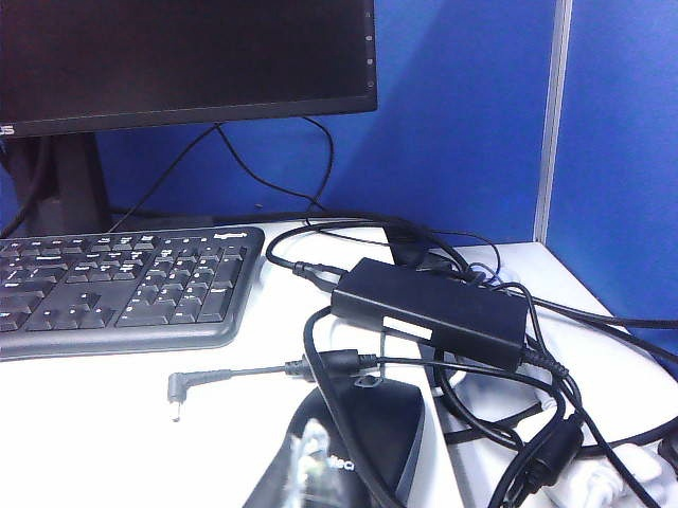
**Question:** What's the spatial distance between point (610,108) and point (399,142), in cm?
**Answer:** 20.7 cm

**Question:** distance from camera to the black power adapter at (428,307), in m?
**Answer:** 0.325 m

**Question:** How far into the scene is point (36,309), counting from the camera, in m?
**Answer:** 0.354 m

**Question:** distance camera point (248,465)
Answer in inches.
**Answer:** 9.6 in

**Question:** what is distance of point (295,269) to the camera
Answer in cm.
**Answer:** 38.3 cm

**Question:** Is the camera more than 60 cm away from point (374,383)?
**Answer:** No

